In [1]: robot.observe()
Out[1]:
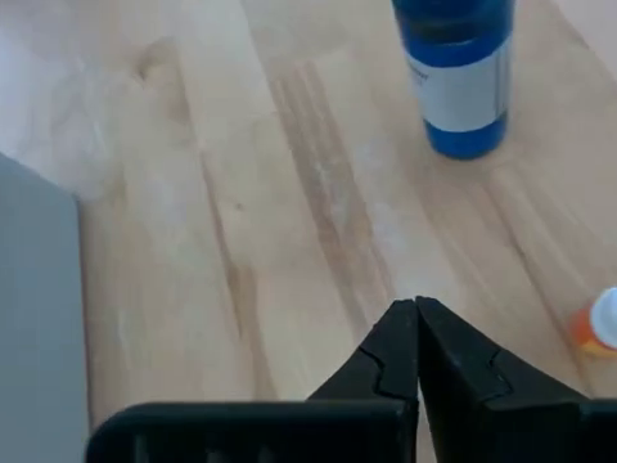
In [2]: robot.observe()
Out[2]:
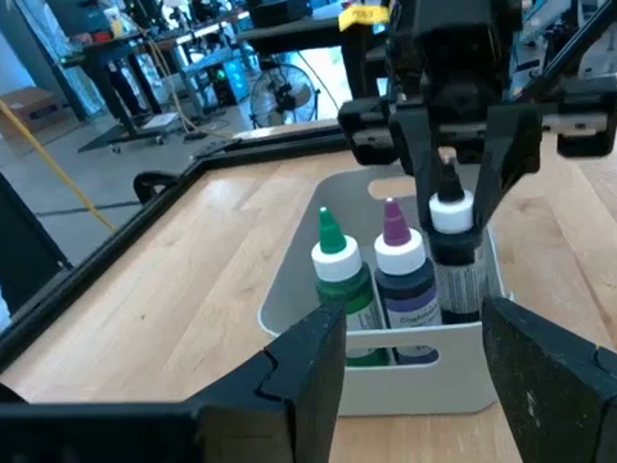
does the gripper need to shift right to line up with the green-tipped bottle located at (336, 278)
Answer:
Nope.
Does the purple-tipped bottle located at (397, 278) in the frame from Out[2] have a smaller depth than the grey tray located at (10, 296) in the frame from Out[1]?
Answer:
Nope.
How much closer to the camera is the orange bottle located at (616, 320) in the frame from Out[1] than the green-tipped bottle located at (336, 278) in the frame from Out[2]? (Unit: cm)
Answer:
12
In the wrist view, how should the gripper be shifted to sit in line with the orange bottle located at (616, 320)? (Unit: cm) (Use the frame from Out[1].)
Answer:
right 5 and down 0
